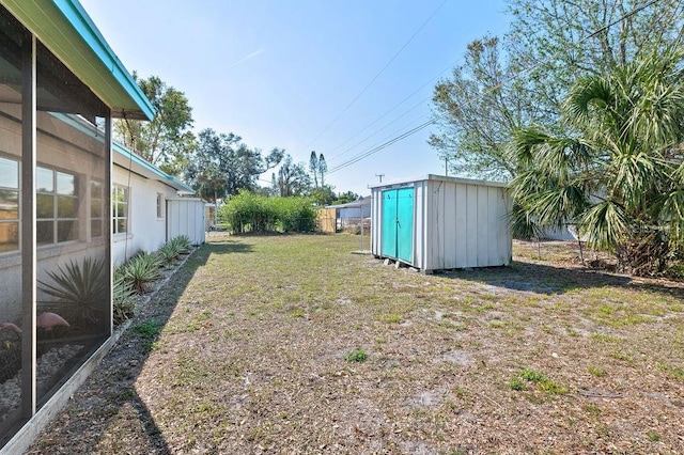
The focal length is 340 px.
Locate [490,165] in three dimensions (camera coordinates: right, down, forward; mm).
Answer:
(6391, -2699, 14711)

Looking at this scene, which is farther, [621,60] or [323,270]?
[621,60]

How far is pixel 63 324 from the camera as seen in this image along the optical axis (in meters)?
2.73

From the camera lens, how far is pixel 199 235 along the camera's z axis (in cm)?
1455

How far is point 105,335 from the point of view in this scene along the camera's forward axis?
3344 millimetres

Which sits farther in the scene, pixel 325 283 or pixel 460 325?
pixel 325 283

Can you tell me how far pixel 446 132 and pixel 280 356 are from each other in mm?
15168

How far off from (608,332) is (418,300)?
2.35 meters

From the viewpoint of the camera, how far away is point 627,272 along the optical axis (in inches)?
290

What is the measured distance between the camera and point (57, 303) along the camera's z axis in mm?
2635

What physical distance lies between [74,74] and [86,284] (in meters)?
1.75

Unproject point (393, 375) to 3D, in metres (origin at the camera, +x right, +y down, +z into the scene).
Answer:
(0.43, 1.24, 2.85)

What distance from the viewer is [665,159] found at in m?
5.90

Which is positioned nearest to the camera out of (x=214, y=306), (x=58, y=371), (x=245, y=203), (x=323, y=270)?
(x=58, y=371)

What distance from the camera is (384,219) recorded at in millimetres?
9547

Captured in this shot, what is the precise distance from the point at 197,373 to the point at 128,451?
95cm

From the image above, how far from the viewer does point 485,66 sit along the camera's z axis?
14.7 metres

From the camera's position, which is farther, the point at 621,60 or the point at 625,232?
the point at 621,60

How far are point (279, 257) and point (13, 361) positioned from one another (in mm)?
8170

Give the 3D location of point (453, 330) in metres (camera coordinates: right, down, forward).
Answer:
(1.30, 1.20, 3.97)

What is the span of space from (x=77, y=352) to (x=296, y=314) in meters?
2.35

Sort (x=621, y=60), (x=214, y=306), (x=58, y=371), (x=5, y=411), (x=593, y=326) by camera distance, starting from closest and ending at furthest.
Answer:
1. (x=5, y=411)
2. (x=58, y=371)
3. (x=593, y=326)
4. (x=214, y=306)
5. (x=621, y=60)

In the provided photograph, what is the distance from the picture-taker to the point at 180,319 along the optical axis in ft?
14.1
